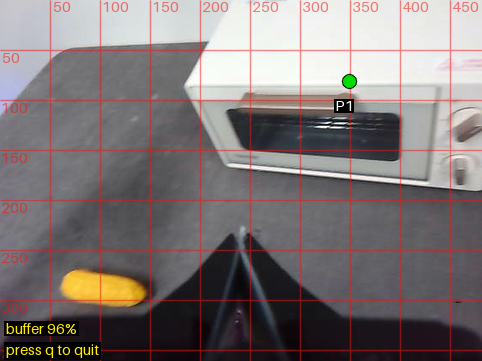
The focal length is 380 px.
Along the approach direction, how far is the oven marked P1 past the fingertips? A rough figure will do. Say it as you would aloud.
Thirty centimetres.
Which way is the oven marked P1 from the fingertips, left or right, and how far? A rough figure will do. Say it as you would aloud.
Twelve centimetres right.
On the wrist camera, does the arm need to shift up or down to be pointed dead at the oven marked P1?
Up.
